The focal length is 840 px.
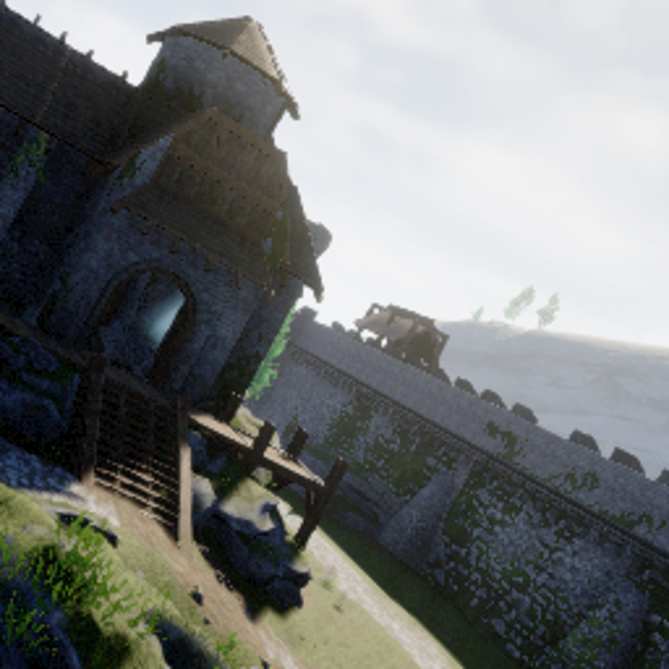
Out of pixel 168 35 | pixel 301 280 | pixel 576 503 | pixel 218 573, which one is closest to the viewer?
pixel 218 573

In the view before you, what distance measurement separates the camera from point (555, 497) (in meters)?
45.4

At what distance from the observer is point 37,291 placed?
27.9m

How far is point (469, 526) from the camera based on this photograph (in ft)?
162

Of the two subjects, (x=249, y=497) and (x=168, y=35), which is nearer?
(x=249, y=497)

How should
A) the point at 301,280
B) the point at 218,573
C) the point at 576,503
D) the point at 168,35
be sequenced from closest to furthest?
the point at 218,573
the point at 168,35
the point at 301,280
the point at 576,503

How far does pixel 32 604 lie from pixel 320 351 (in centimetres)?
5910

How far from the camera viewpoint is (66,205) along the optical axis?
91.3 feet

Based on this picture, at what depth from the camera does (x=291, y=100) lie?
105ft

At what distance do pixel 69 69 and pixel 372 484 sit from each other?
36718 millimetres

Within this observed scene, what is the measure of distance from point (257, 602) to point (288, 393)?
149 ft

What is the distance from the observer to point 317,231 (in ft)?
223

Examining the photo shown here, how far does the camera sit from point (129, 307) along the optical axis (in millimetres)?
37284

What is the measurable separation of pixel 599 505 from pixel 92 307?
27427mm

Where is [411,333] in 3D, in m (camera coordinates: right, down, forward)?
(4.81, -0.38, 61.79)

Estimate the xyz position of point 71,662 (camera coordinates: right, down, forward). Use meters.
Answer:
(-2.83, 3.45, 8.82)

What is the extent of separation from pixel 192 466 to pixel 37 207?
10.3 metres

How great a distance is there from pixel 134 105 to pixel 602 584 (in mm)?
29843

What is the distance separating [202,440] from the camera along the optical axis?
1055 inches

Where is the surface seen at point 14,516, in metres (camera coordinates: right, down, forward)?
(-5.33, 2.99, 13.35)

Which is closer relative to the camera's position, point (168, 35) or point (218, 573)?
point (218, 573)

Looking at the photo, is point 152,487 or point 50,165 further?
point 50,165

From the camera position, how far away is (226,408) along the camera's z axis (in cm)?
2965
